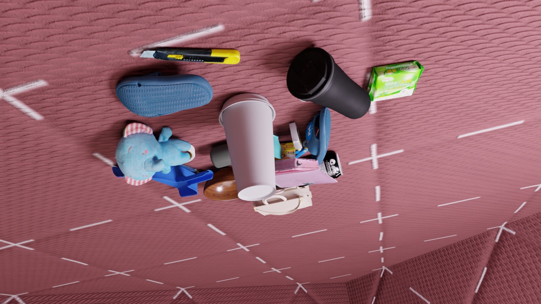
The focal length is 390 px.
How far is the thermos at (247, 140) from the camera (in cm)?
86.6
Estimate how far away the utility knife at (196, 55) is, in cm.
73.4
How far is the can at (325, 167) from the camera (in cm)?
118.5
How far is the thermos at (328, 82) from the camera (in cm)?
82.5
